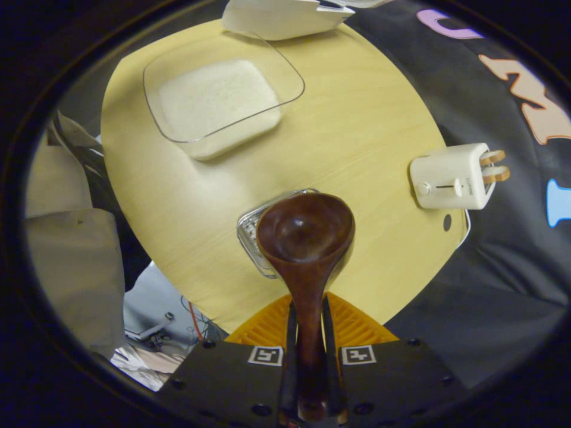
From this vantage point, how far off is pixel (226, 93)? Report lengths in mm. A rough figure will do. Pixel (226, 93) sits about 222 mm away.
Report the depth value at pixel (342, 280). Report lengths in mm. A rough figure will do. Close to 340 mm.
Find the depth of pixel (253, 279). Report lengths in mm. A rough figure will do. It's 300 mm away.
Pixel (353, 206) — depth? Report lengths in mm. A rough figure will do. Close to 329 mm.
